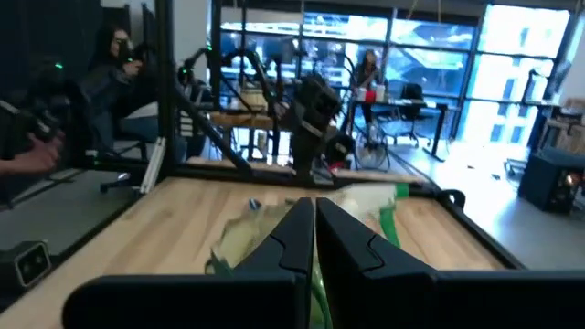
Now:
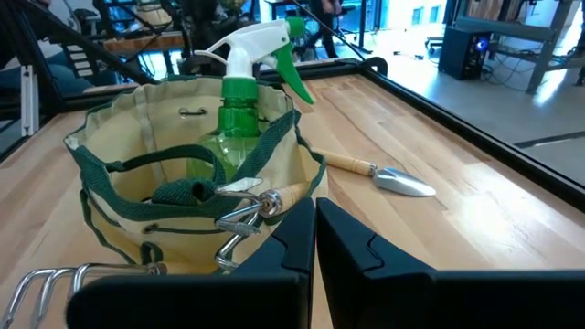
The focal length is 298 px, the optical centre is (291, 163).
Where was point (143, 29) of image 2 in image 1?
[241, 108]
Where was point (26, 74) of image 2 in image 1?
[160, 144]
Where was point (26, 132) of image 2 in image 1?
[144, 190]
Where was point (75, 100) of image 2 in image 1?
[183, 169]
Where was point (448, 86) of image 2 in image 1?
[529, 215]
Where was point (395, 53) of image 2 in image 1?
[469, 167]
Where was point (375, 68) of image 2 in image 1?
[452, 198]
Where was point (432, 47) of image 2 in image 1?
[512, 169]
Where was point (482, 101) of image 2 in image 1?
[570, 242]
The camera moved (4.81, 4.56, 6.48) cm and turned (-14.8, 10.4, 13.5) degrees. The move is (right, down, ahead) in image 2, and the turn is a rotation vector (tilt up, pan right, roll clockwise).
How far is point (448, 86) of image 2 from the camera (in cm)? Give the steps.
In image 1: (529, 215)
Lens distortion: small
Without the rotation = (529, 215) rotated by (14.8, -10.4, -13.5) degrees = (449, 91)
Disparity in y = 91 - 86 = 5 px, too small to triangulate
Depth ≈ 308.0 cm
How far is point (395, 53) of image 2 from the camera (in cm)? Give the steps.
In image 1: (469, 167)
Lens distortion: small
Without the rotation = (469, 167) rotated by (14.8, -10.4, -13.5) degrees = (396, 58)
Disparity in y = 58 - 53 = 5 px, too small to triangulate
Depth ≈ 387.1 cm
